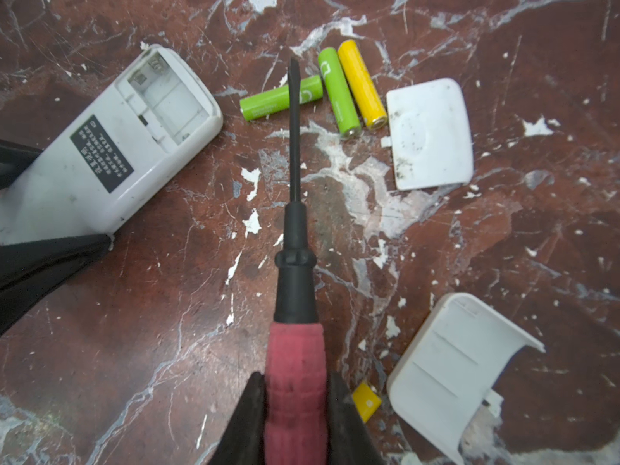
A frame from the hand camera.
The camera is separated from the point at (384, 289) by 13 cm.
The point at (553, 341) has a depth from the camera of 12 cm.
As the crow flies, the point at (553, 341) to the point at (284, 313) is 12 cm.
